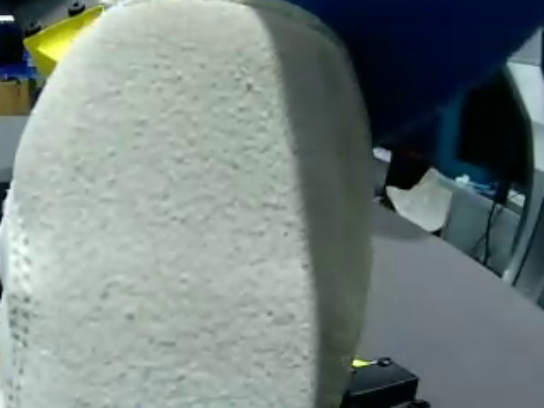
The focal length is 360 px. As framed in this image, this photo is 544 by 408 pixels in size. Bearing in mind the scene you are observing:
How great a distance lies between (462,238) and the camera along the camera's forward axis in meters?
1.087

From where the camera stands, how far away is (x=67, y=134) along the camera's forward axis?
0.144 feet

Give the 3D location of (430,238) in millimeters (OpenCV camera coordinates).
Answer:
(191, 37, 397)

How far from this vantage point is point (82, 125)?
4.4 centimetres

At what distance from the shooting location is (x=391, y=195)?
230.1cm

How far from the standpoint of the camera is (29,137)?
45 mm

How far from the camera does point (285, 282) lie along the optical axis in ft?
0.163

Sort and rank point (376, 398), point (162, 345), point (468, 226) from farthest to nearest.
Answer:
1. point (468, 226)
2. point (376, 398)
3. point (162, 345)

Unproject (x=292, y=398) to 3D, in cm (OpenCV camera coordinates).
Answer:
(0.5, 2.9, 4.9)

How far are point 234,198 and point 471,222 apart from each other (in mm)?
1221

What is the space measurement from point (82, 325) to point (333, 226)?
0.127 feet

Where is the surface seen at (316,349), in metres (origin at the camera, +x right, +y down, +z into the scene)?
(0.008, 0.021, 0.051)

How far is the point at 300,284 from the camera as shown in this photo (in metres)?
0.050

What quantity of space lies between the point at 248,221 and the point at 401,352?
176mm

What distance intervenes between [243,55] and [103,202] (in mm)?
29

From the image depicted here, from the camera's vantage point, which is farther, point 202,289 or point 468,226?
point 468,226

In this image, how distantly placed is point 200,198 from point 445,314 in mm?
247

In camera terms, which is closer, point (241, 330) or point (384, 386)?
point (241, 330)

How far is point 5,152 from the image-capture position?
39.9 cm

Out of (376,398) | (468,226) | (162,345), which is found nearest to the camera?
(162,345)

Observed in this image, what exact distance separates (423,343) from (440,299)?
0.243 ft

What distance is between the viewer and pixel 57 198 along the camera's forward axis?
0.044m

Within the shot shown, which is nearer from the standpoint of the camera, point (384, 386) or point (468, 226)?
point (384, 386)
